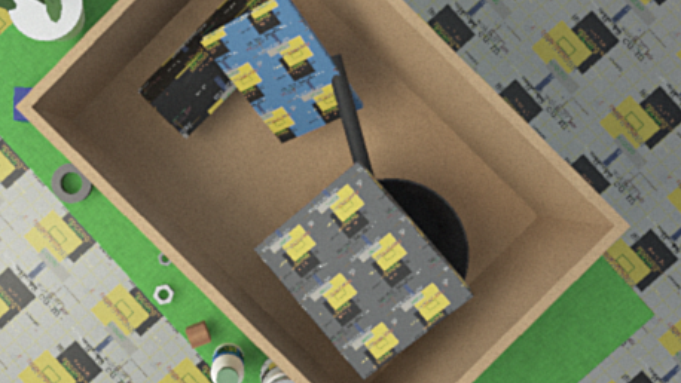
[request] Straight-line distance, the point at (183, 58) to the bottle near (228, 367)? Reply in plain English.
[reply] My estimate is 415 mm.
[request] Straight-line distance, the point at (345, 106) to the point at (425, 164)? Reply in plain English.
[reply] My estimate is 202 mm.
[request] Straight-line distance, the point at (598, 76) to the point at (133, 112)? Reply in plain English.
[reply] My estimate is 1344 mm.
